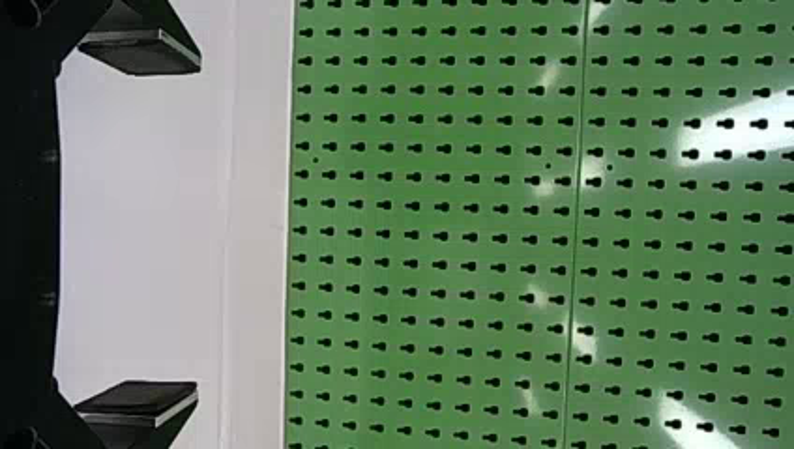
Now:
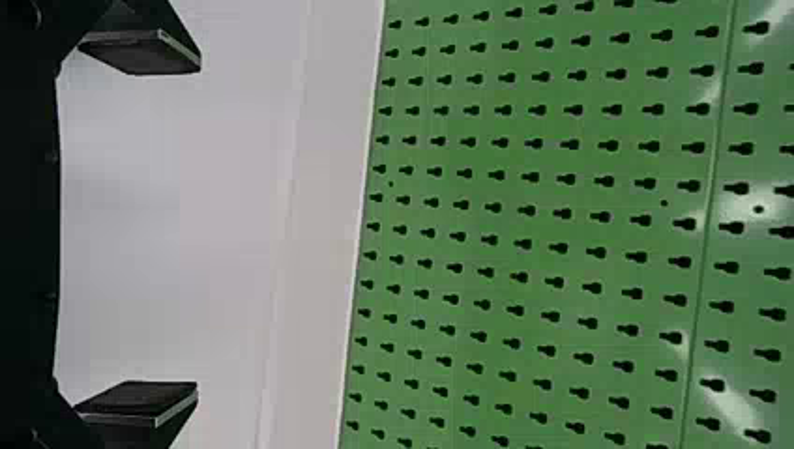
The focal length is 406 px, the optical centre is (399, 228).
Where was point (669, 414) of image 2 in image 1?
[560, 330]
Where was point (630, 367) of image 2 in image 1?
[530, 299]
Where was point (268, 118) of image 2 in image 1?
[207, 95]
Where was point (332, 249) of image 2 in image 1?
[266, 226]
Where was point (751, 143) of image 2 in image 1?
[603, 118]
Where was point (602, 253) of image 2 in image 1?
[504, 210]
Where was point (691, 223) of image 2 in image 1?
[567, 181]
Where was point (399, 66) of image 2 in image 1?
[314, 46]
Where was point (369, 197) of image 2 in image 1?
[295, 175]
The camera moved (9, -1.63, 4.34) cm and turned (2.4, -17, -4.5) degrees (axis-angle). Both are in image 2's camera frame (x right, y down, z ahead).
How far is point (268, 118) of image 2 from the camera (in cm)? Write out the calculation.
Match in image 1: (207, 95)
Lens distortion: small
Corrected for the turn = (207, 95) rotated by (-2.4, 17, 4.5) degrees = (350, 115)
Parallax in x = 350 - 268 = 82 px
Pixels from centre = 350 - 399 = -49 px
Depth = (focal length · move right - pixels from centre · move ahead) / parallax = (406 · 9 - (-49) · 4.34) / 82 = (3654 - (-212.66)) / 82 = 3866.66 / 82 = 47.2 cm
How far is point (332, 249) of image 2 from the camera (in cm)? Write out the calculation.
Match in image 1: (266, 226)
Lens distortion: small
Corrected for the turn = (266, 226) rotated by (-2.4, 17, 4.5) degrees = (391, 237)
Parallax in x = 391 - 332 = 59 px
Pixels from centre = 391 - 399 = -8 px
Depth = (focal length · move right - pixels from centre · move ahead) / parallax = (406 · 9 - (-8) · 4.34) / 59 = (3654 - (-34.72)) / 59 = 3688.72 / 59 = 62.5 cm
